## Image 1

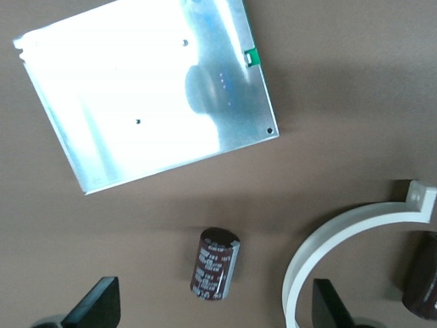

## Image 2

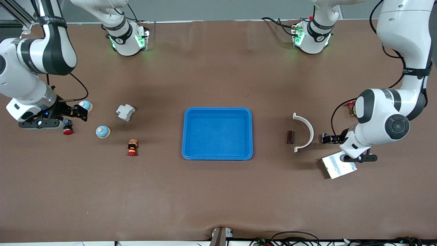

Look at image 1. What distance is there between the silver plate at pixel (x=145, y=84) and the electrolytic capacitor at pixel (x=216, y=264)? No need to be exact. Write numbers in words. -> Thirteen centimetres
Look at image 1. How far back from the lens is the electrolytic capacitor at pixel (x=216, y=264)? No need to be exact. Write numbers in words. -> Twenty-three centimetres
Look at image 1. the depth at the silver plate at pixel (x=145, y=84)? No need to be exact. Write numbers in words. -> Nineteen centimetres
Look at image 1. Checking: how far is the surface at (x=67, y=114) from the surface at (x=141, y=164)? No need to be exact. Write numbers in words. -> Five centimetres
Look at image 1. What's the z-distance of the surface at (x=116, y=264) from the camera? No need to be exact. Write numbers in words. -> Twenty-seven centimetres
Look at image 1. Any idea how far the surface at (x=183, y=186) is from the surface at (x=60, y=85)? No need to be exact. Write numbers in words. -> Eleven centimetres
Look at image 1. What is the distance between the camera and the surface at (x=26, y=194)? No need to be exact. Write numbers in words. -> Twenty-six centimetres
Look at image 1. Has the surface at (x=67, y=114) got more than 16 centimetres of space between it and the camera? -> Yes
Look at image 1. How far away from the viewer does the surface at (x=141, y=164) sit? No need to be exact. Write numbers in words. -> Twenty-one centimetres
